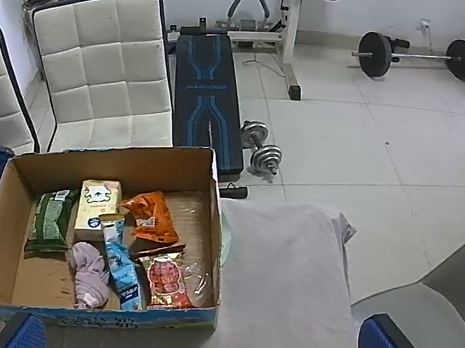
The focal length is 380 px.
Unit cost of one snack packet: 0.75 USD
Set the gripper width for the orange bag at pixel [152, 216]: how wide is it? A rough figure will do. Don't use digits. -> sixty millimetres
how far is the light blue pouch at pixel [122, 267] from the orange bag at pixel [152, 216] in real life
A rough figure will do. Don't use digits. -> ninety-three millimetres
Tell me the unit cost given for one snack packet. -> The unit cost given is 0.75 USD.
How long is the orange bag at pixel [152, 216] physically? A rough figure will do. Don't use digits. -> eighty-six millimetres
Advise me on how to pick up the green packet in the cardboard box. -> Grip it gently by its edge so that you don't crush what's inside.
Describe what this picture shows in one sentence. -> An open cardboard box holding several colourful packets and a bundled cloth sits beside a white-covered surface, with a padded bench, dumbbells and a barbell on the tiled floor behind.
